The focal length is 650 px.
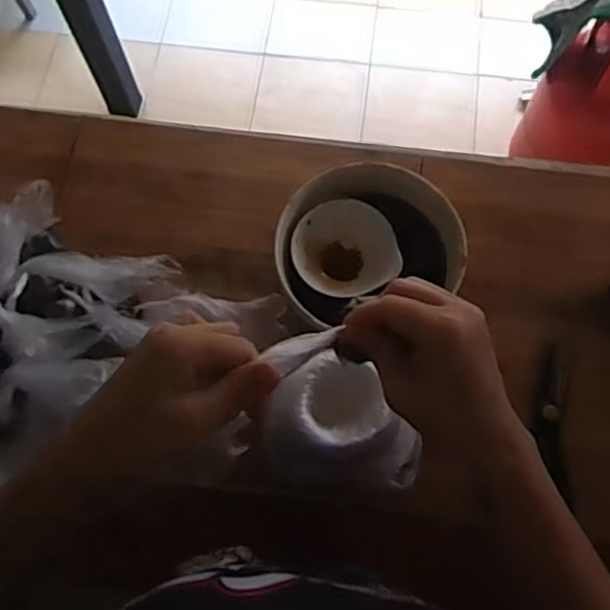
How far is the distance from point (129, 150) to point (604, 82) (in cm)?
91.2

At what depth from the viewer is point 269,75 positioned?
171.9 cm

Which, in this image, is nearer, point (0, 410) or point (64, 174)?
point (0, 410)

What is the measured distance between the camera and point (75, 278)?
0.63m

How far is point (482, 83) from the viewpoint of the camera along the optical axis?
169.5 centimetres

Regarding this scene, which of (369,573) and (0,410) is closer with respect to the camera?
(369,573)

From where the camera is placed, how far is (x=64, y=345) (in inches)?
23.35

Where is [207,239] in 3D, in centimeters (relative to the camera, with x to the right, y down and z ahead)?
(-11.0, -7.4, 73.2)

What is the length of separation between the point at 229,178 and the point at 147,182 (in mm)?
98

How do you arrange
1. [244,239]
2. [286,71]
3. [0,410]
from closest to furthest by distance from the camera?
[0,410], [244,239], [286,71]

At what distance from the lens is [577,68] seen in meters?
1.24

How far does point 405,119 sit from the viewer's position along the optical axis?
1.70m

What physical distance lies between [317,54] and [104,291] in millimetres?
1328

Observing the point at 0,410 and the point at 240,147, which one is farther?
the point at 240,147

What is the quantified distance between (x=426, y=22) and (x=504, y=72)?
27.6 centimetres

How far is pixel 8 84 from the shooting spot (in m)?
1.66

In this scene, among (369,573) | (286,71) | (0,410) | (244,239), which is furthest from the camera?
(286,71)

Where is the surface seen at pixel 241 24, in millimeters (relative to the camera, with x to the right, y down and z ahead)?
(-174, -772, 1778)

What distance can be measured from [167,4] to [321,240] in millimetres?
1392

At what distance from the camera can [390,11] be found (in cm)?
180.7

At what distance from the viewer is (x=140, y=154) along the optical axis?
78.4cm

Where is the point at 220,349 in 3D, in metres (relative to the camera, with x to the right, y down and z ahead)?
(-0.047, 0.025, 0.360)

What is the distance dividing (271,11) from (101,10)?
0.54 meters
